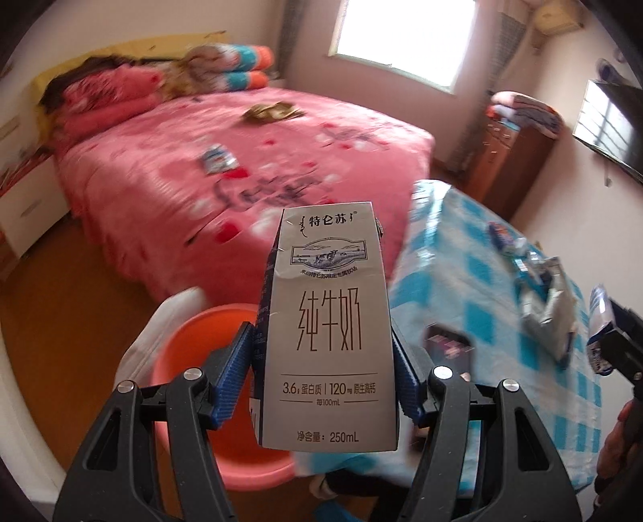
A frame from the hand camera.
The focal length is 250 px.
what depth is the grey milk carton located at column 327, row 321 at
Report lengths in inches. I'd estimate 4.0 in.
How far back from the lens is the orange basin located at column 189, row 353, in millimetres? The orange basin located at column 189, row 353 sits about 275 mm away.
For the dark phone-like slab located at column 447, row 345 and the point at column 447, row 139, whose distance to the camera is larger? The point at column 447, row 139 is more distant.
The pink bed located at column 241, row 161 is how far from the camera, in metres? It's about 0.650 m away.
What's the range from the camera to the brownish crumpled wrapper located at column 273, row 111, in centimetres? Estimated at 95.8 cm.
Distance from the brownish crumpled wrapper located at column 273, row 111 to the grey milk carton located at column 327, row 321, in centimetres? I'd say 113.0 cm.
